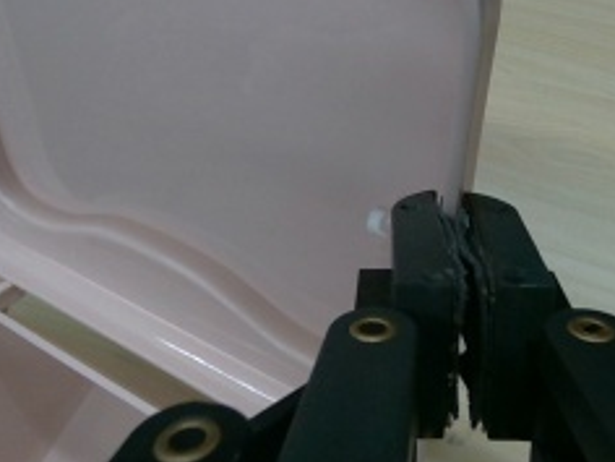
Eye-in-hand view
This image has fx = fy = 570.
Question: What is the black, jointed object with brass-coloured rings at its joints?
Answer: It is a robot gripper.

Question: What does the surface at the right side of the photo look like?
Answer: It is a pale surface with a light wood grain.

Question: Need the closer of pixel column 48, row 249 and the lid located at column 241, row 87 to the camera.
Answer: the lid located at column 241, row 87

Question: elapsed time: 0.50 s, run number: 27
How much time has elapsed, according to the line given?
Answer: The elapsed time is 0.50 s.

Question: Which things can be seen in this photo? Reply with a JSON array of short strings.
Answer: ["black gripper", "pale pink plastic panel", "light wood-grain surface"]

